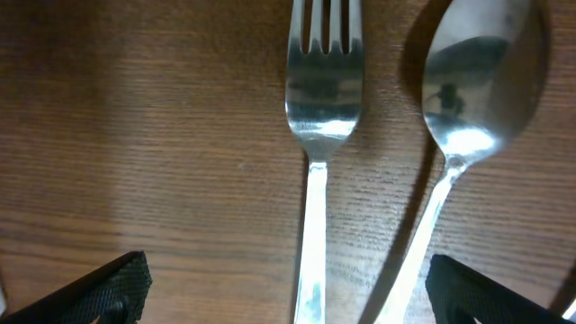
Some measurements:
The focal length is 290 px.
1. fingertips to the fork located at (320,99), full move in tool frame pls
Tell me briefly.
You'd move 1.2 cm right, 4.8 cm up and 2.9 cm forward.
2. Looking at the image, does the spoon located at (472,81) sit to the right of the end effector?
yes
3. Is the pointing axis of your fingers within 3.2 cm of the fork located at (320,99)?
no
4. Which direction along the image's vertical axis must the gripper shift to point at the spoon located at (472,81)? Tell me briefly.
Up from the camera's view.
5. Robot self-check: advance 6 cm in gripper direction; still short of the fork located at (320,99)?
no
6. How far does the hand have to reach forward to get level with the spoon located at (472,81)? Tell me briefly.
The spoon located at (472,81): 3.0 cm.
